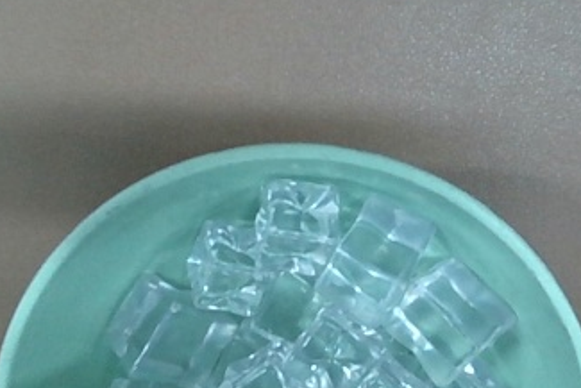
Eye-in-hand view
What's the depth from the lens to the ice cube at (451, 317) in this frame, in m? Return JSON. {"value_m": 0.168}
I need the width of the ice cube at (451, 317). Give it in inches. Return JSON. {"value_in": 0.9}
